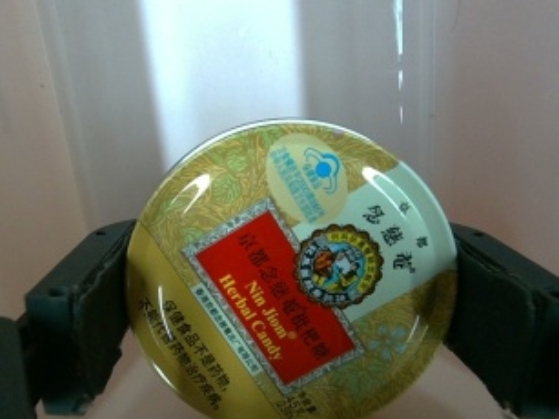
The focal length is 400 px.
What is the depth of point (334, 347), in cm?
7.1
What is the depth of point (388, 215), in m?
0.066
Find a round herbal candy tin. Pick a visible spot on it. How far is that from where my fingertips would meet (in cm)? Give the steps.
Where the fingertips would meet: pixel (278, 241), depth ≈ 11.2 cm
Round herbal candy tin: pixel (294, 277), depth ≈ 6.8 cm
Ahead = object depth - fingertip depth = 6.8 - 11.2 = -4.4 cm
Right of the fingertips ≈ -0.1 cm
Down from the fingertips ≈ 0.4 cm
Distance = sqrt(ahead^2 + right^2 + down^2) = sqrt((-4.4)^2 + (-0.1)^2 + 0.4^2) = 4.4 cm
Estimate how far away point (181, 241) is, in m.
0.068
